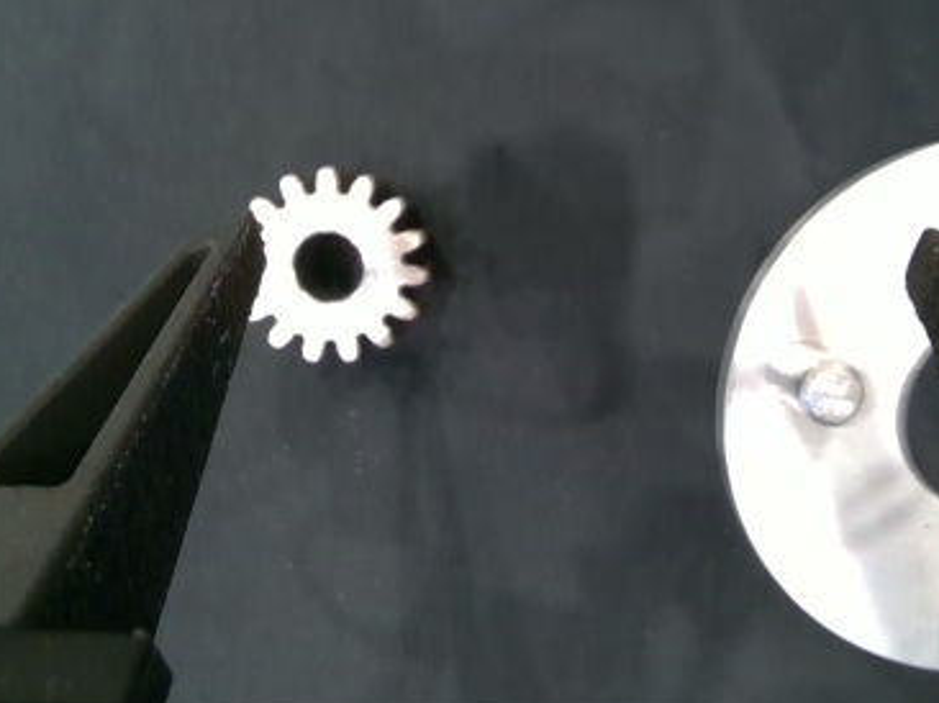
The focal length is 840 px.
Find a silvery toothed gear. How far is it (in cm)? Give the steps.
Position in the image: (339, 273)
Edge pixels: (337, 175), (341, 357)
Apparent span = sqrt((341 - 337)^2 + (357 - 175)^2) = 182 px
Physical span ≈ 4.1 cm
Distance from the camera = focal length * physical span / apparent span = 840 * 4.1 / 182 = 18.9 cm
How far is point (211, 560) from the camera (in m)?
0.211
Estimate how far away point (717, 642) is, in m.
0.220
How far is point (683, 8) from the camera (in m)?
0.202
